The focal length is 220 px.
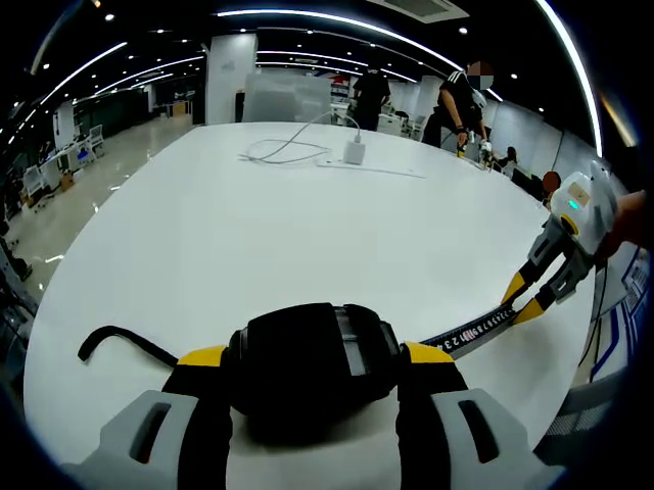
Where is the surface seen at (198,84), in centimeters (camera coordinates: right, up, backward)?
(-266.5, 359.9, -306.0)

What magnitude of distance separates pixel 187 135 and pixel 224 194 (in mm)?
620

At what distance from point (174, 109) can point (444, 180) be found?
564.1 cm

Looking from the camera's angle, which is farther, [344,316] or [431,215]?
[431,215]

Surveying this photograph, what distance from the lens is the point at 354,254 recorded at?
23.8cm

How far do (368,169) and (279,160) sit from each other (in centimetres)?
20.2

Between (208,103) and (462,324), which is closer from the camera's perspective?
(462,324)

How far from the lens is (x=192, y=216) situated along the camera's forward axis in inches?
9.86

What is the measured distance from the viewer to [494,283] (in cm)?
23.1

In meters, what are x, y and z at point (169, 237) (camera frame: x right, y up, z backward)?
(-0.186, 0.016, -0.216)

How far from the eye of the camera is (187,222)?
0.791 ft

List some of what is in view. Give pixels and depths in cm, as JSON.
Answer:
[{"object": "black rounded tape measure case", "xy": [306, 388], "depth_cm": 6.2}]

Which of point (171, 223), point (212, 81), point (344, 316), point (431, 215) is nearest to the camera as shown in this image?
point (344, 316)

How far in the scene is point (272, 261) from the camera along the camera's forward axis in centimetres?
21.3

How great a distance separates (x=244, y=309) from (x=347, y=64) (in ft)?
21.111

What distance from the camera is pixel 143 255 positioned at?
187 millimetres

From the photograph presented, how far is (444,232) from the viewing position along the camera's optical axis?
1.013ft

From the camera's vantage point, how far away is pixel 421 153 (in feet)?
2.606
